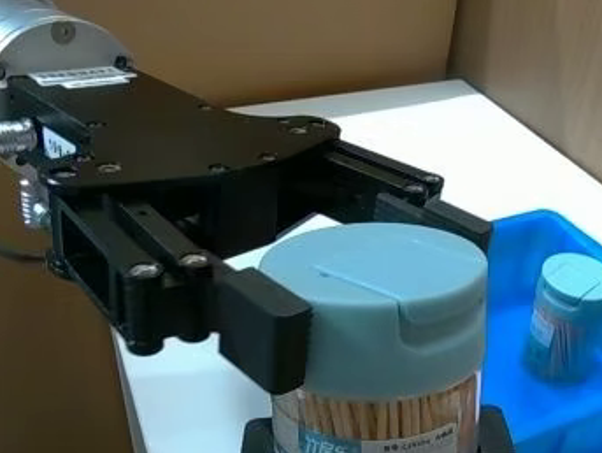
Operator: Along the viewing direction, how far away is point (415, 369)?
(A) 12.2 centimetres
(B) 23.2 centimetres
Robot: A
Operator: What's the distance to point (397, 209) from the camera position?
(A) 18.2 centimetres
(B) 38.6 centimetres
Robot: A
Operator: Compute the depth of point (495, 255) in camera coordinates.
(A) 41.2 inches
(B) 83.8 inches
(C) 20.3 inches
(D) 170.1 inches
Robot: C
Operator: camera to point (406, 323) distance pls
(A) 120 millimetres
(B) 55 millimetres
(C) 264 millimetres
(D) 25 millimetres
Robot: A
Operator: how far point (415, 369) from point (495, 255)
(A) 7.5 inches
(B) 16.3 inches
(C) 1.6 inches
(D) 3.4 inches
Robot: B
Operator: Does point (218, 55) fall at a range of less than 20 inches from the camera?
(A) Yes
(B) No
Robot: B
